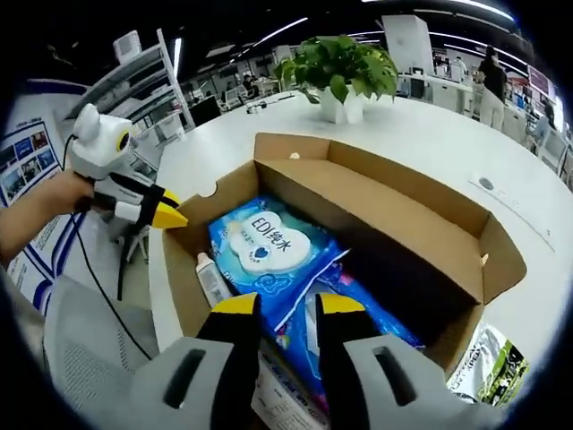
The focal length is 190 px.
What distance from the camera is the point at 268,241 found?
200 mm

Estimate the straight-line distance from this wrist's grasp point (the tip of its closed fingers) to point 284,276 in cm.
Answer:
3.6

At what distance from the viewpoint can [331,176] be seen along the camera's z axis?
231 mm

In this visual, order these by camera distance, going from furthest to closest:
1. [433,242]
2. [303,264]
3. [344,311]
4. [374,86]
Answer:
[374,86]
[303,264]
[433,242]
[344,311]

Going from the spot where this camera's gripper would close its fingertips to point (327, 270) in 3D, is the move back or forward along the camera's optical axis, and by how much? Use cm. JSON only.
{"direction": "forward", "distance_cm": 2.5}

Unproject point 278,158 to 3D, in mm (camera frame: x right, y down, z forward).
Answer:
(-13, -81, 277)

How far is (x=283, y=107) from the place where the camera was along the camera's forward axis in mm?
905

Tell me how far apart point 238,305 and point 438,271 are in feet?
0.40

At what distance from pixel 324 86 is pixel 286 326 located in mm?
548

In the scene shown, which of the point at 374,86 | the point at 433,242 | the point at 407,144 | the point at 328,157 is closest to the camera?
the point at 433,242

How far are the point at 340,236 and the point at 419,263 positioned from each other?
0.07 meters

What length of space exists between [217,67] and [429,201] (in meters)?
7.03

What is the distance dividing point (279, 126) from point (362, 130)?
30.1 centimetres

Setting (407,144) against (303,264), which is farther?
(407,144)

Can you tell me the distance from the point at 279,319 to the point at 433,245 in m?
0.13

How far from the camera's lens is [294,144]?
283 mm

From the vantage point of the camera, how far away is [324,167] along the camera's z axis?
0.27 meters

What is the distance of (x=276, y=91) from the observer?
453.9 centimetres

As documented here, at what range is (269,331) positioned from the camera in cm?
12.3

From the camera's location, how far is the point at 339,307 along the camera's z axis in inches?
3.36

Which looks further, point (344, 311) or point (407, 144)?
point (407, 144)

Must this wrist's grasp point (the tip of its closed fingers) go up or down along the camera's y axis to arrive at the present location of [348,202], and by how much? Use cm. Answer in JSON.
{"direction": "up", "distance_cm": 6.4}

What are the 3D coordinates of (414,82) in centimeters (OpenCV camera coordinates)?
(283.0, -286.2, 271.5)

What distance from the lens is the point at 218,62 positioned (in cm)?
451.6

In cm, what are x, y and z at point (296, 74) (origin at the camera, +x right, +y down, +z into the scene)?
(2.6, -38.7, 43.1)

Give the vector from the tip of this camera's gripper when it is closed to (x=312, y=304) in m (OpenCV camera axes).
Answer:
(0.008, 0.016, 0.005)

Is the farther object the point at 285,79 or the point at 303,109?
the point at 303,109
